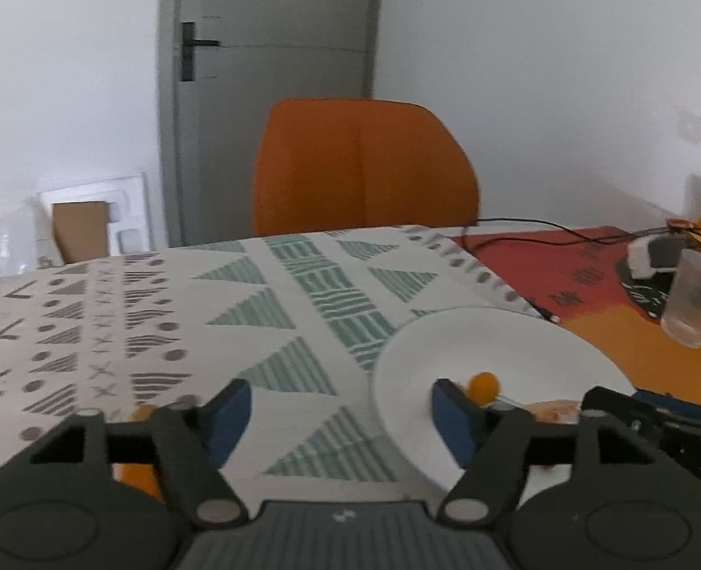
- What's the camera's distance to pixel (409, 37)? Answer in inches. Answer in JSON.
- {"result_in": 54.4}
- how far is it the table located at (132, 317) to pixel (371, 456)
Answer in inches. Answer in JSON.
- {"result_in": 10.1}
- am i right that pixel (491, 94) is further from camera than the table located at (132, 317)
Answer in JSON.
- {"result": true}
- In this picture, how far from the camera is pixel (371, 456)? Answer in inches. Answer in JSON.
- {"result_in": 10.3}
